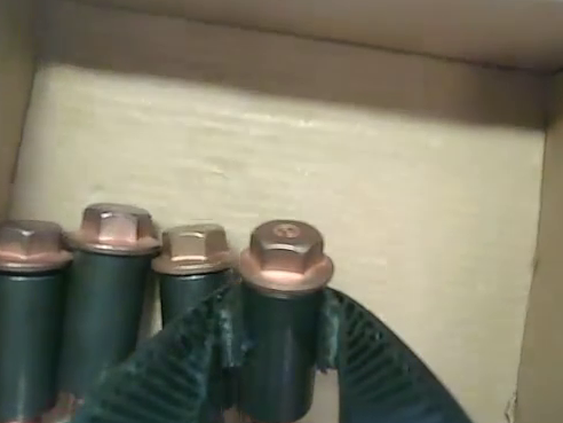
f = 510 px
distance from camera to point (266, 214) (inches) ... 5.7
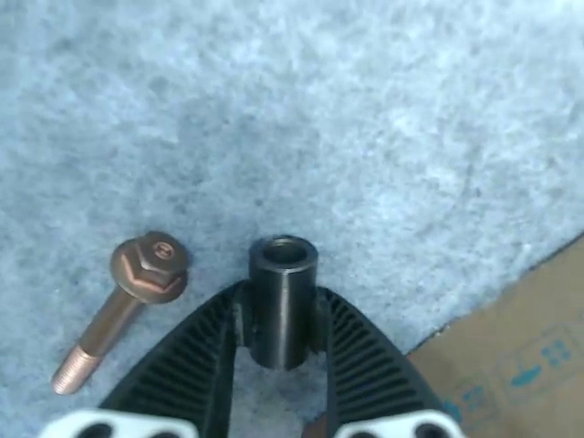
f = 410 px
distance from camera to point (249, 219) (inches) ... 4.4
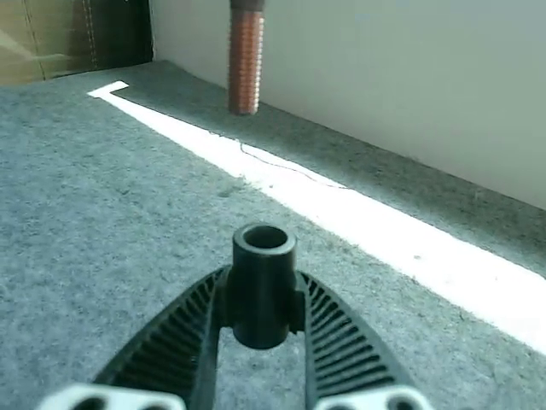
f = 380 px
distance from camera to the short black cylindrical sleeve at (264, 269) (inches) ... 4.2
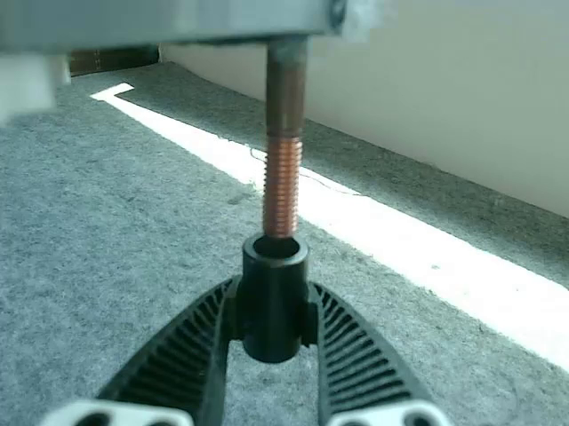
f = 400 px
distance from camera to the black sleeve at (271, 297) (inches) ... 4.4
